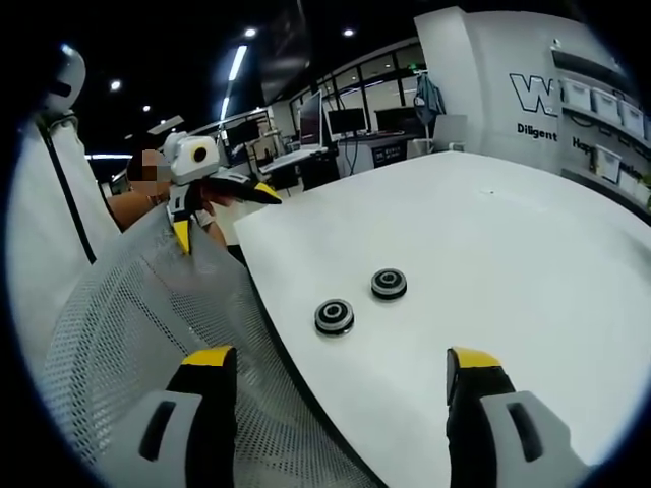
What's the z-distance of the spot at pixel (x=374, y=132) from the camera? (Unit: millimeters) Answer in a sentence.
The depth of the spot at pixel (x=374, y=132) is 2675 mm.
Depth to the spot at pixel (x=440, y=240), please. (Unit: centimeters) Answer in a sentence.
The spot at pixel (x=440, y=240) sits 32.2 cm from the camera.
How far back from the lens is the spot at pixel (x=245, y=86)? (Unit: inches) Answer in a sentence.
The spot at pixel (x=245, y=86) sits 128.8 in from the camera.
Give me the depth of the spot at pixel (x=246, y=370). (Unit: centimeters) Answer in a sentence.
The spot at pixel (x=246, y=370) is at a depth of 17.8 cm.
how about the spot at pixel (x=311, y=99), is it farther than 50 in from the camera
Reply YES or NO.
NO
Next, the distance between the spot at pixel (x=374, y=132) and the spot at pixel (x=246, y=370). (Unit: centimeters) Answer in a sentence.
The real-world distance between the spot at pixel (x=374, y=132) and the spot at pixel (x=246, y=370) is approximately 313.2 cm.
